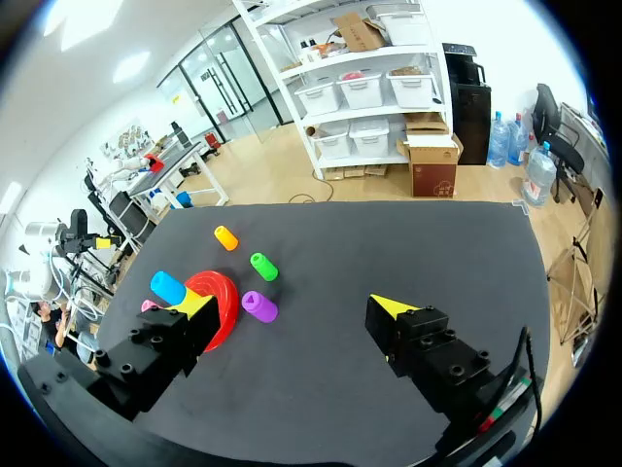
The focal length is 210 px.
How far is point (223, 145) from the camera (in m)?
4.271
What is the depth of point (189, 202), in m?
2.515
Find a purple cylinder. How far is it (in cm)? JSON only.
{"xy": [256, 304], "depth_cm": 27.0}
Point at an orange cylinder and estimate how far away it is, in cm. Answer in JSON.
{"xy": [224, 235], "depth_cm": 42.9}
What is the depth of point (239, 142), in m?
3.850
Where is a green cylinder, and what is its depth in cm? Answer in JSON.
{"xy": [262, 265], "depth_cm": 33.5}
